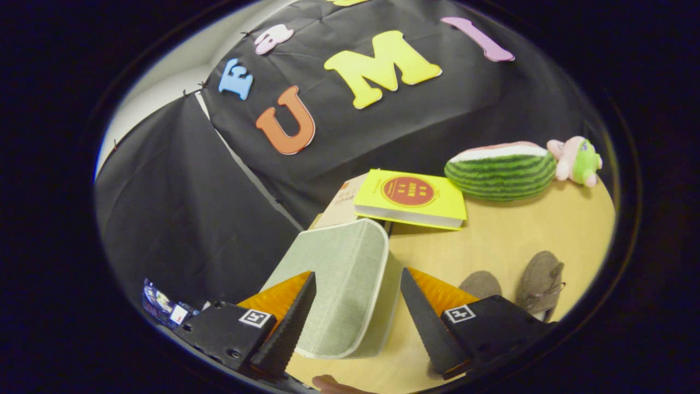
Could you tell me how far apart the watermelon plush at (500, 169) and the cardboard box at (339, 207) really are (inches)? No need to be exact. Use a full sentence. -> The distance of the watermelon plush at (500, 169) from the cardboard box at (339, 207) is about 18 in.
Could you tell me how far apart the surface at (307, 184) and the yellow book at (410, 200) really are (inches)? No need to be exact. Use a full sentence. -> The distance of the surface at (307, 184) from the yellow book at (410, 200) is about 24 in.
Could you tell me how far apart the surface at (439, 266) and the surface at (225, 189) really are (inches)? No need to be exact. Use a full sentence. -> The distance of the surface at (439, 266) from the surface at (225, 189) is about 44 in.
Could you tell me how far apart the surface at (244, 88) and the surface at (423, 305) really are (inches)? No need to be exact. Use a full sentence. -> The distance of the surface at (244, 88) from the surface at (423, 305) is about 45 in.
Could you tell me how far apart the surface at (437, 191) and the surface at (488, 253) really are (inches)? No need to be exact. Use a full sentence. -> The distance of the surface at (437, 191) from the surface at (488, 253) is about 9 in.
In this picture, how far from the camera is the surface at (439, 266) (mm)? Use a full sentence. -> In camera coordinates, the surface at (439, 266) has a depth of 307 mm.
